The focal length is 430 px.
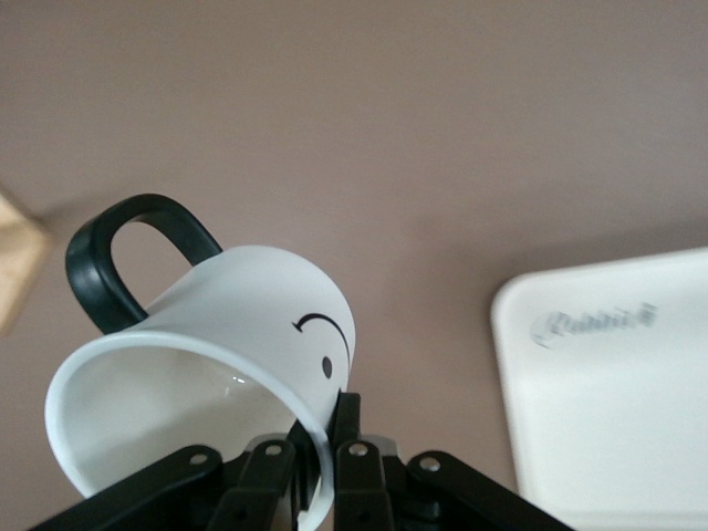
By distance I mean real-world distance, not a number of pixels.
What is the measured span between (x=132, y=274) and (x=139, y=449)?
0.350m

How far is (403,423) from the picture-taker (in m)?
0.386

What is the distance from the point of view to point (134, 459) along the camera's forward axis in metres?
0.152

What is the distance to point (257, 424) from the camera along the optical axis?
18.2cm

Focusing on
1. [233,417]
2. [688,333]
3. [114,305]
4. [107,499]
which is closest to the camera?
[107,499]

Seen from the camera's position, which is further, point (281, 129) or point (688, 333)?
point (281, 129)

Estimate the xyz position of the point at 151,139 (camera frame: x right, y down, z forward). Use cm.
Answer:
(-21.2, -13.4, 43.7)

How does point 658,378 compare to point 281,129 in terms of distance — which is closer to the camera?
point 658,378

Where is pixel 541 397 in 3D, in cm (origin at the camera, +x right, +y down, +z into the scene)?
(14.9, 10.3, 34.6)

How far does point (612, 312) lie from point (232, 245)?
33.6 cm

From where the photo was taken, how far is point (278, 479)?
10.0 cm

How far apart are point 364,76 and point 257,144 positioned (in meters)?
0.117

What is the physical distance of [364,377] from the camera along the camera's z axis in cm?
39.3

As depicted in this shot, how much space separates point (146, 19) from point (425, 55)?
0.940 ft

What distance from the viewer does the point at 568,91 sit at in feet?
1.067

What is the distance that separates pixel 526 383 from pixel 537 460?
6.5 centimetres

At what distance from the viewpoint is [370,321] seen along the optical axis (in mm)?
386

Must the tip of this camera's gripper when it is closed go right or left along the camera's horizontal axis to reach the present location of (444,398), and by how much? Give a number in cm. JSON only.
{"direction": "right", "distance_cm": 8.6}

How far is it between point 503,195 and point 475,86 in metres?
0.091

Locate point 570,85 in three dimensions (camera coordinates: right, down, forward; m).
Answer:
(0.162, -0.141, 0.325)

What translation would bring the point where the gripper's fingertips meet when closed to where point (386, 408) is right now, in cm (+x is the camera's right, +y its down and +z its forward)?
(3.7, 6.4, 22.5)

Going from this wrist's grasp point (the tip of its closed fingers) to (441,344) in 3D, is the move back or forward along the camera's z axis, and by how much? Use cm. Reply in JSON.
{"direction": "forward", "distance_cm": 20.5}

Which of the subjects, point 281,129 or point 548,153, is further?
point 281,129

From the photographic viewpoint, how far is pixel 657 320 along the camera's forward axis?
319 mm

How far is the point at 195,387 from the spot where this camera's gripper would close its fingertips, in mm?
64

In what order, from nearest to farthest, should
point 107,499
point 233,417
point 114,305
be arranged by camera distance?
point 107,499 → point 114,305 → point 233,417

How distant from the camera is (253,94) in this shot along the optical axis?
1.310ft
